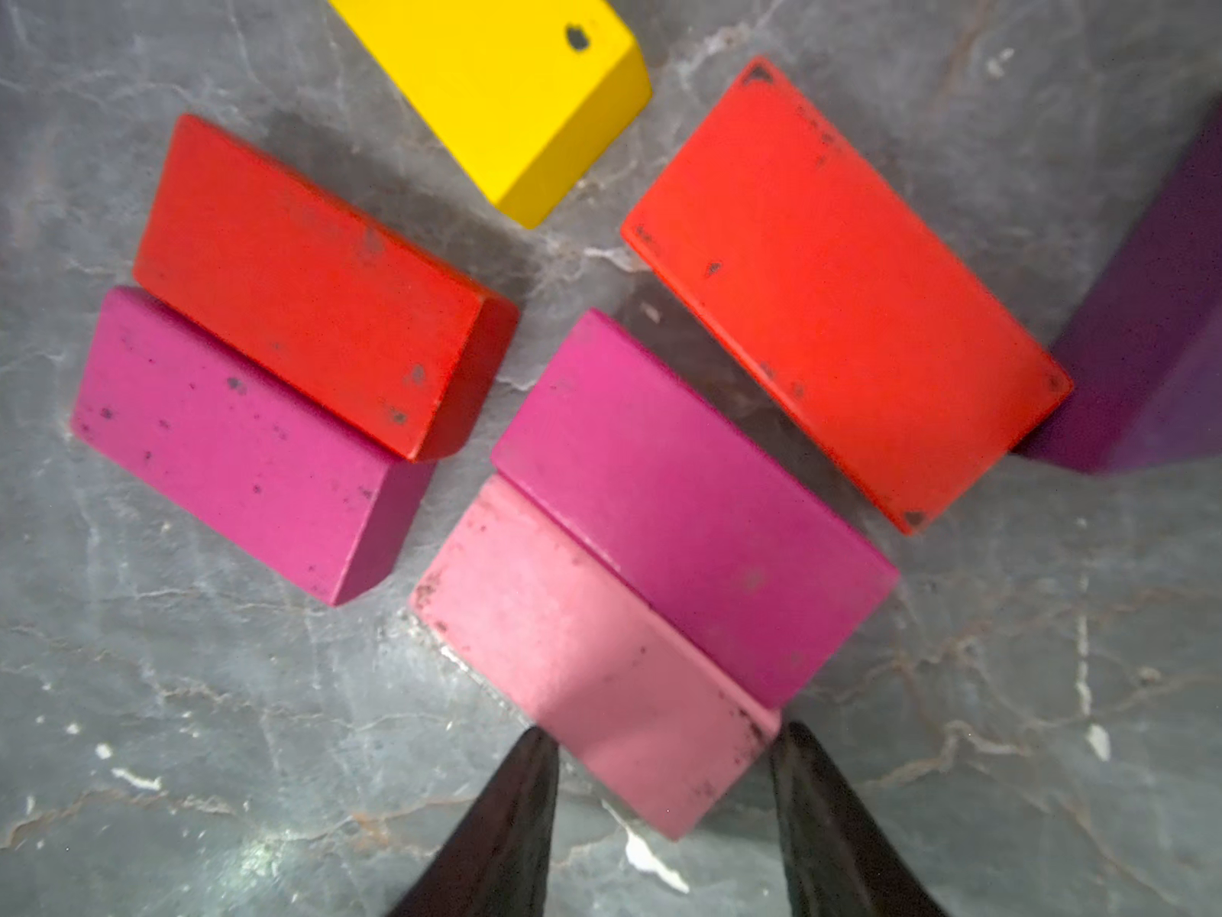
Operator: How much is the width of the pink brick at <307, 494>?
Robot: I'd say 2.9 centimetres.
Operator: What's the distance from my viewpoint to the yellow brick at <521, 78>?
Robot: Estimated at 7.5 centimetres.
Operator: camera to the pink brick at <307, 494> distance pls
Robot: Approximately 8.9 centimetres.
